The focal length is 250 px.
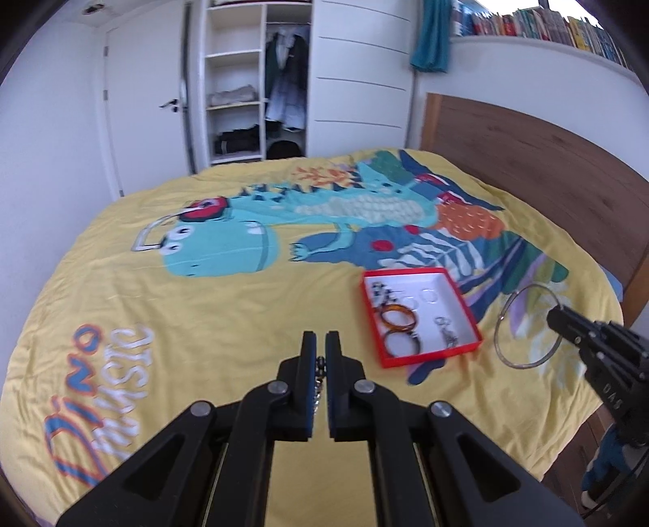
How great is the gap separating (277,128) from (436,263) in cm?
138.8

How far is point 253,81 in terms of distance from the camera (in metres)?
1.45

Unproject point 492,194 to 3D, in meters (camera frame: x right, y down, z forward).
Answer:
(0.693, -0.320, 0.796)

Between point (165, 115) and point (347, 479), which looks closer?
point (347, 479)

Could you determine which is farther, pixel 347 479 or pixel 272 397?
pixel 347 479

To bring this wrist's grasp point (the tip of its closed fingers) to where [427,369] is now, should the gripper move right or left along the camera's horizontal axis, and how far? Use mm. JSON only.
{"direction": "right", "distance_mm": 182}

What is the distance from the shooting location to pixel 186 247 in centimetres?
61.5

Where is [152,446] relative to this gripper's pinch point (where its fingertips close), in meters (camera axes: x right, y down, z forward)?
(-0.046, 0.013, -0.087)

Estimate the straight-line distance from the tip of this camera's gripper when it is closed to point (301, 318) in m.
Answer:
0.34

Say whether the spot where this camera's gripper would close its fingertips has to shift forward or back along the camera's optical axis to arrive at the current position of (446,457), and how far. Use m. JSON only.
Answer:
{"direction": "back", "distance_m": 0.087}

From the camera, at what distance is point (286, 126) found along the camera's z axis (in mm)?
1387

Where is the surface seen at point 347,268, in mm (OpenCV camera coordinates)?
(60, -12, 564)

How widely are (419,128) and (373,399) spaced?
6.104 ft

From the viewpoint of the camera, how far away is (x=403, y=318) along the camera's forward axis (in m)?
0.46

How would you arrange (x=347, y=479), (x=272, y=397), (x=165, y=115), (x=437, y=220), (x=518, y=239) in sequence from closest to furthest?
(x=272, y=397) < (x=347, y=479) < (x=518, y=239) < (x=437, y=220) < (x=165, y=115)

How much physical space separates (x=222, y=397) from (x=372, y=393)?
0.35 m

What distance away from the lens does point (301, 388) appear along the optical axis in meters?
0.08

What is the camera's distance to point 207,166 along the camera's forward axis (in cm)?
137.7

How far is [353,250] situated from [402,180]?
562 millimetres

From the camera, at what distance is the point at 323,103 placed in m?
1.31

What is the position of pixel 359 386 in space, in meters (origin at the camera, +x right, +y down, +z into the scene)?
(0.013, 0.038, 0.076)

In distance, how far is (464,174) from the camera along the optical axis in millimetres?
904

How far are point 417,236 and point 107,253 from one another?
98.1 centimetres

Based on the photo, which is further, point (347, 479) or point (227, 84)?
point (227, 84)

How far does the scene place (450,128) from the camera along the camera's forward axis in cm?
111.0

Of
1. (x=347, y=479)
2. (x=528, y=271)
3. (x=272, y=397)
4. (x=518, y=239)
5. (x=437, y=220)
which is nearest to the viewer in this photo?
(x=272, y=397)

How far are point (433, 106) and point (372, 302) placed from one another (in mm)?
1423
